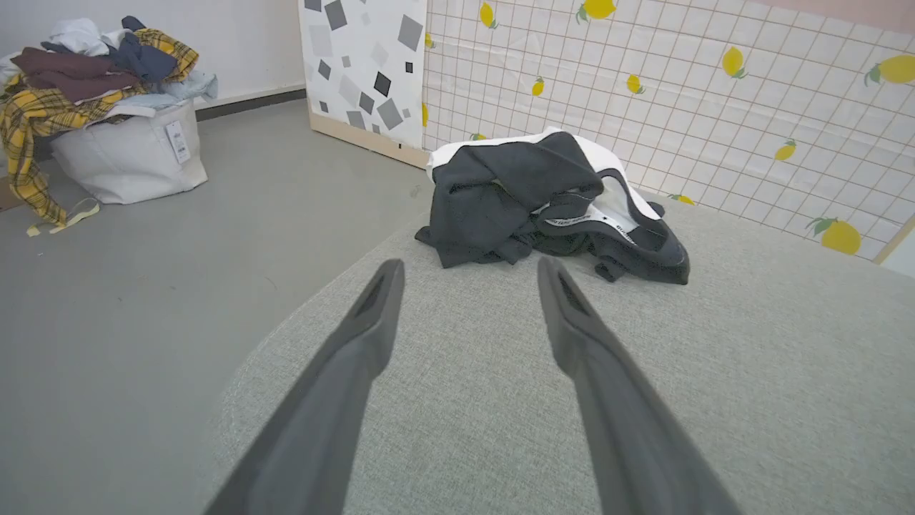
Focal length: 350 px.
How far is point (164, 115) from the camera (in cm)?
95.0
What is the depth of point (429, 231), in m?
0.347
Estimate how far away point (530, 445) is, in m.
0.200
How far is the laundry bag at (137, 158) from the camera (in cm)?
98.0
